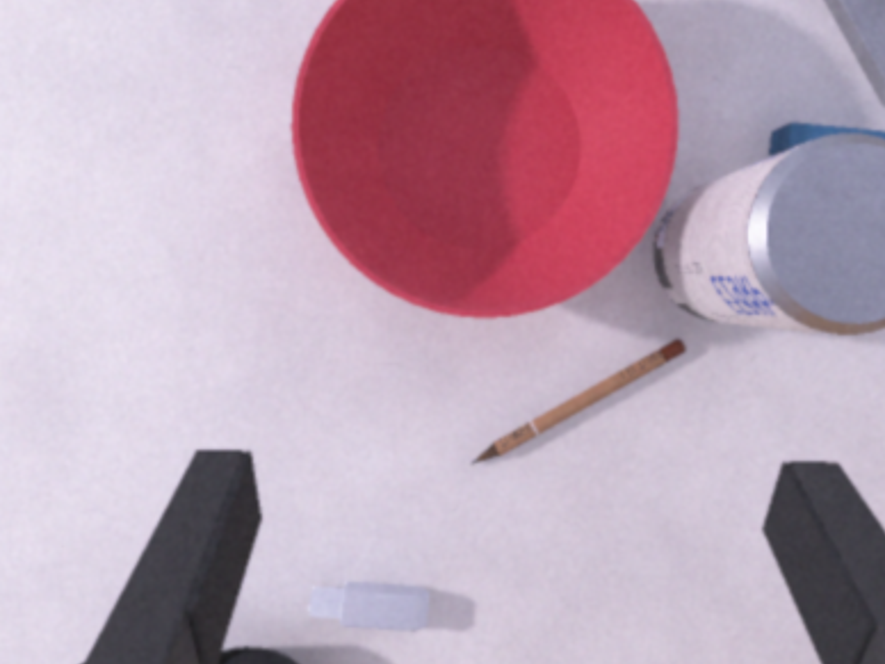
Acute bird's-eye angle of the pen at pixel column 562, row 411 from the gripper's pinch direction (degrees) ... 30
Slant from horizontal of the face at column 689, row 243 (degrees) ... 90
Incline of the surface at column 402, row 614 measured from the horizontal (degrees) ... 0
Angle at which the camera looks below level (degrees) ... 87
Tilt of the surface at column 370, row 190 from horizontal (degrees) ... 52
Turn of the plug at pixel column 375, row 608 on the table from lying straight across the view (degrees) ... 4
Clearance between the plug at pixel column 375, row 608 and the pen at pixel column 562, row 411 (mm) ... 64
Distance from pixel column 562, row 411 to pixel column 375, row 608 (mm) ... 126
